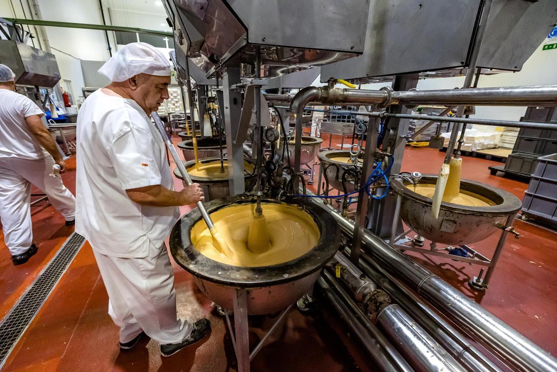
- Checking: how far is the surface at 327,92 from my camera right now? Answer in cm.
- about 143.8 centimetres
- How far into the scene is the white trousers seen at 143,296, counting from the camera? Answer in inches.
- about 64.0 inches
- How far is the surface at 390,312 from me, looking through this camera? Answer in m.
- about 1.476 metres
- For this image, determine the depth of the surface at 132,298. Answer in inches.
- about 64.2 inches
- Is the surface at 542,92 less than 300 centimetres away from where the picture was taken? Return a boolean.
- true
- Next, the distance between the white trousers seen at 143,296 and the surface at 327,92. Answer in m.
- about 1.513 metres
